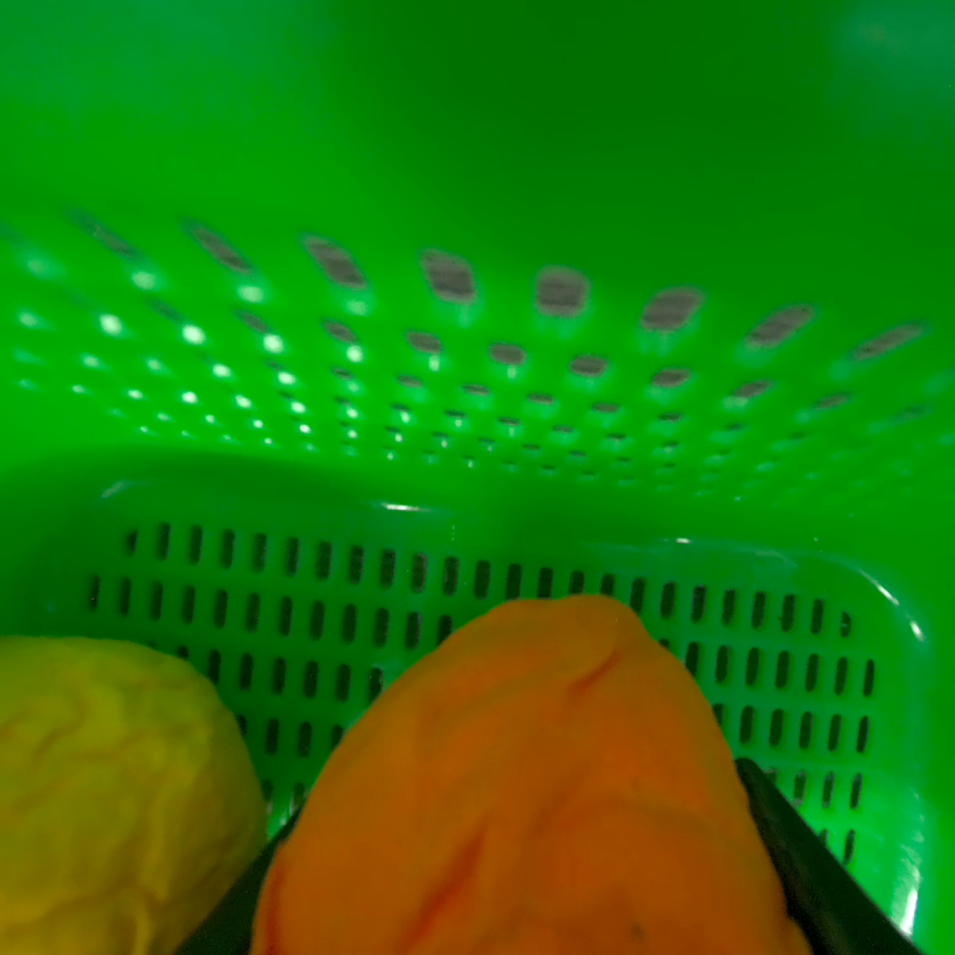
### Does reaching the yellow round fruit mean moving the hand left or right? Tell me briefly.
Left, judging by the image.

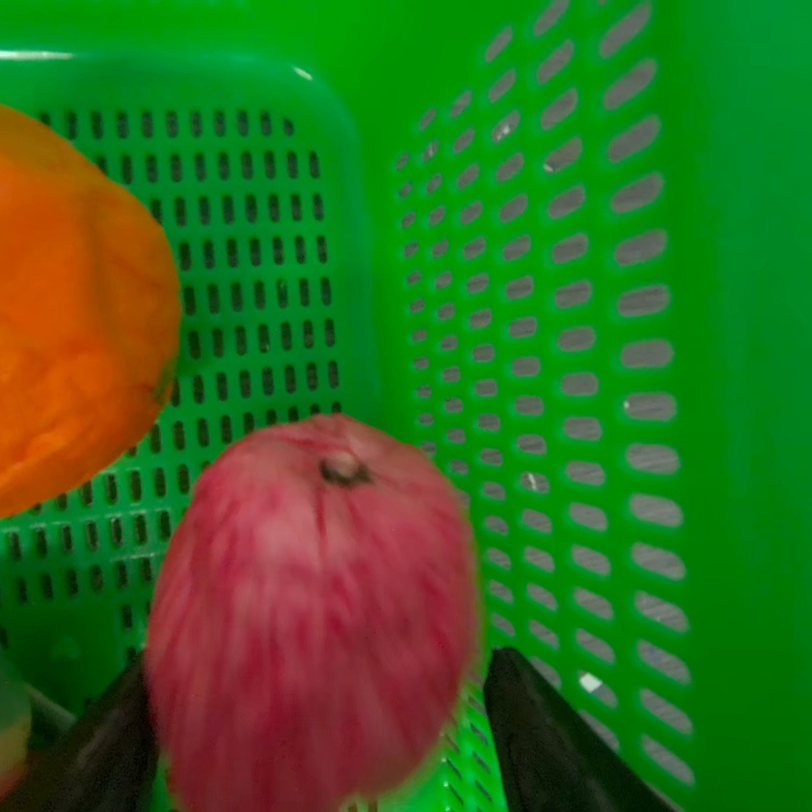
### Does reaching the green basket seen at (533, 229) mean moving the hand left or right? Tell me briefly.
Right, judging by the image.

